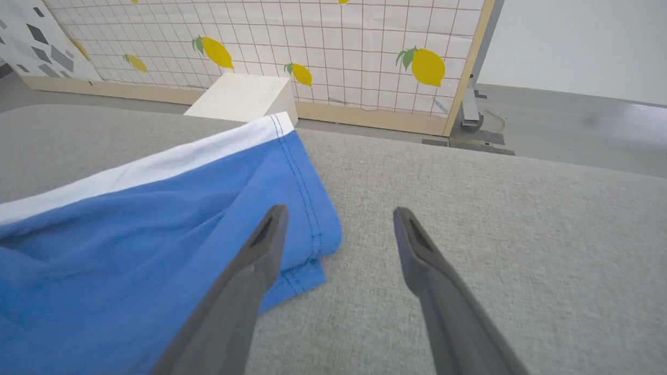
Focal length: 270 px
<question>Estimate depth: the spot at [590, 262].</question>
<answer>170 millimetres.</answer>
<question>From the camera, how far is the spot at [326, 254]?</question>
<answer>168 millimetres.</answer>
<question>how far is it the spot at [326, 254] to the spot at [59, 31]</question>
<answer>1274 millimetres.</answer>
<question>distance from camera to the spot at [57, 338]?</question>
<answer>139 millimetres.</answer>
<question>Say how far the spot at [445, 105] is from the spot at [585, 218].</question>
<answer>564 millimetres.</answer>
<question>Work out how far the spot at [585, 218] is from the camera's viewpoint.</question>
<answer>195 millimetres.</answer>
